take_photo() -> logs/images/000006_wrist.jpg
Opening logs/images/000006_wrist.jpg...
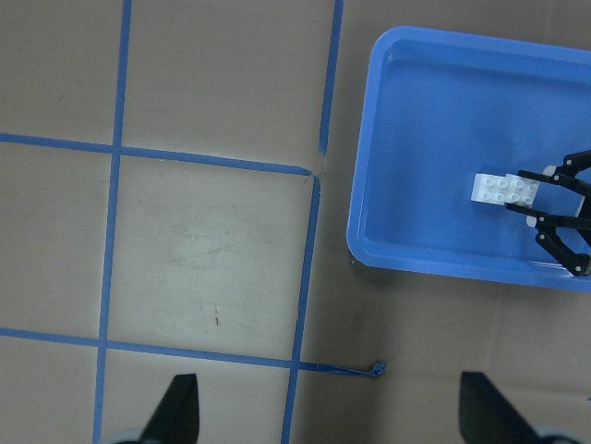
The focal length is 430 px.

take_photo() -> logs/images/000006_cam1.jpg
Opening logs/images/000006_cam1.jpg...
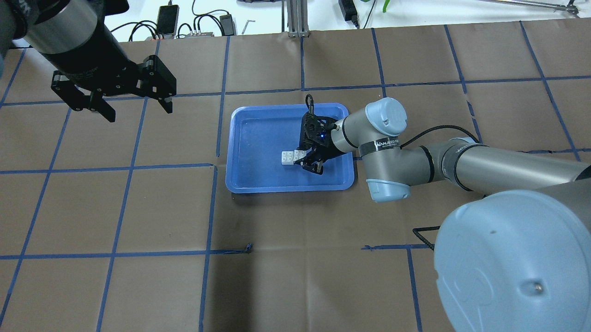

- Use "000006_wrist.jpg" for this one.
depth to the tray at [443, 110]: 49.9 cm
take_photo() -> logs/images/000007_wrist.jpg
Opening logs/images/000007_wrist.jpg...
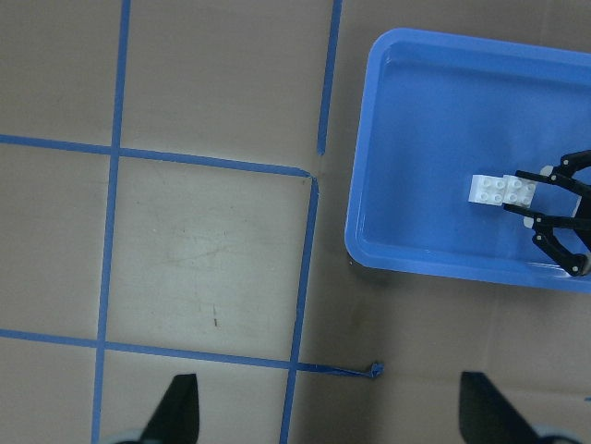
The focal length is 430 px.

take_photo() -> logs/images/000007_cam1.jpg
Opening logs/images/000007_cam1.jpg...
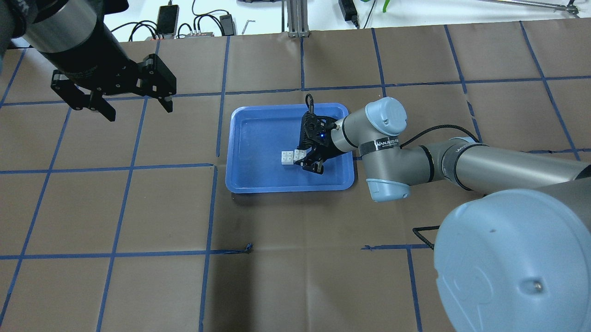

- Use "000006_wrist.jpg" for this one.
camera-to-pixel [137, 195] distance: 51.1 cm
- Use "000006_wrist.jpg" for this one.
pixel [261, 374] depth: 53.5 cm
